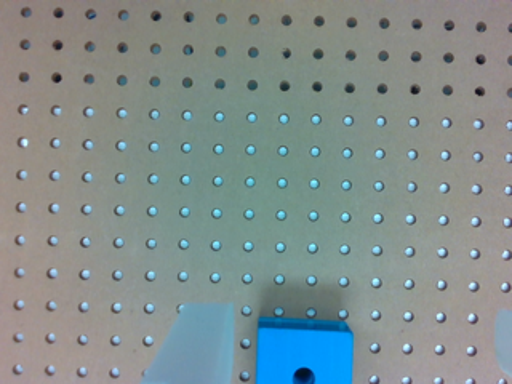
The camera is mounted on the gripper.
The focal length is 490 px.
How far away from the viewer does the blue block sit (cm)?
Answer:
Estimated at 35.7 centimetres.
